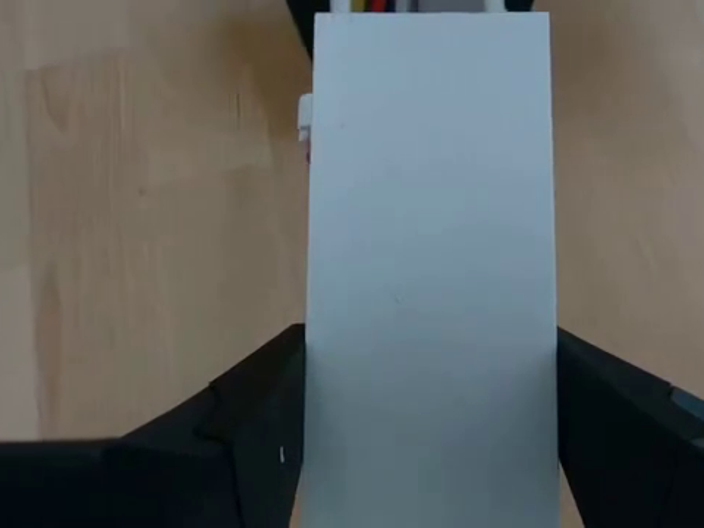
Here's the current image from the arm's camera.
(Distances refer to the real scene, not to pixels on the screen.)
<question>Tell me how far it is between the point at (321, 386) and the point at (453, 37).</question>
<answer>Roughly 0.076 m</answer>
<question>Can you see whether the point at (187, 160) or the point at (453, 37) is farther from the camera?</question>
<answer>The point at (187, 160)</answer>
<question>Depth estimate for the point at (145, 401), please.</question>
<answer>Roughly 0.146 m</answer>
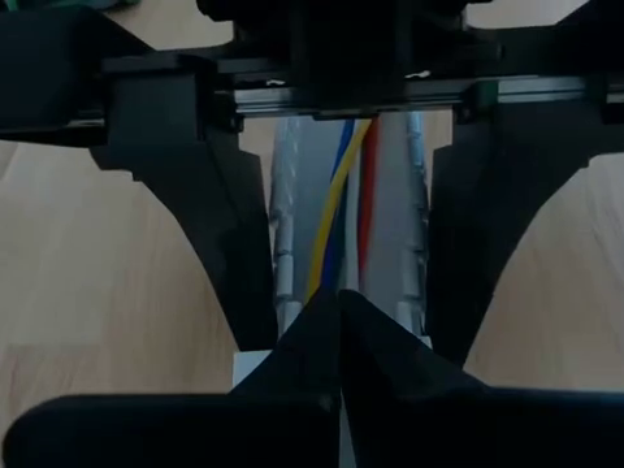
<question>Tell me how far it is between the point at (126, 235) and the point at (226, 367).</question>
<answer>Roughly 0.074 m</answer>
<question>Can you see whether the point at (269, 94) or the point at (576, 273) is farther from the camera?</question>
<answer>The point at (576, 273)</answer>
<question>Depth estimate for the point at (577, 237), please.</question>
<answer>Roughly 0.150 m</answer>
